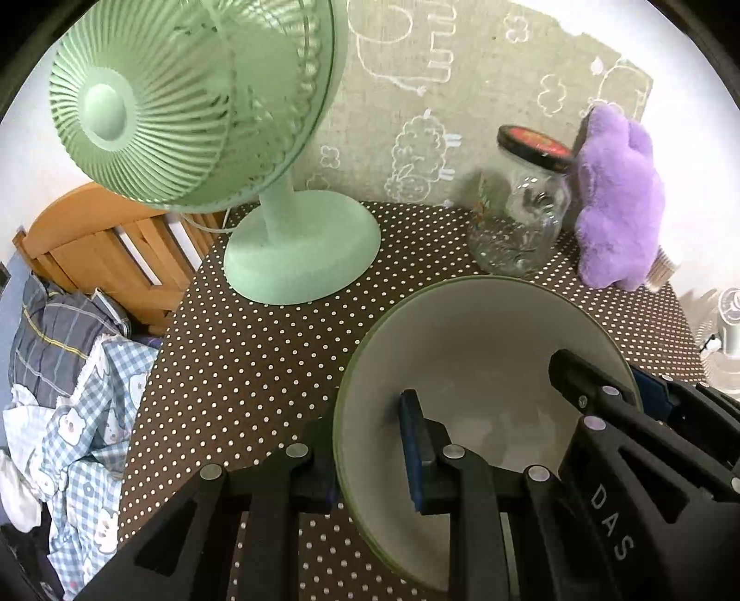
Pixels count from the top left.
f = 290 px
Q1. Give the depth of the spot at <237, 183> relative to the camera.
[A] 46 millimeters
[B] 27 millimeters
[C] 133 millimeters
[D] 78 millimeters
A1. C

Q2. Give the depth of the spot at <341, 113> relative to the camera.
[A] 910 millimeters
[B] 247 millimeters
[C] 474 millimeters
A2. B

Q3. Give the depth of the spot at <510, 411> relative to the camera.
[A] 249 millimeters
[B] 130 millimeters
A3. B

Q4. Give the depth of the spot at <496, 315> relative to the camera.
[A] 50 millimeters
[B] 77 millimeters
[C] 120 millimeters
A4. C

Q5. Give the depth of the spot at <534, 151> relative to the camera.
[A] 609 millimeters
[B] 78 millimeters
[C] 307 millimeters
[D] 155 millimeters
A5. D

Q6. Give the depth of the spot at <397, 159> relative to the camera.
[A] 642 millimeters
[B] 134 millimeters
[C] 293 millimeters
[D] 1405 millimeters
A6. C

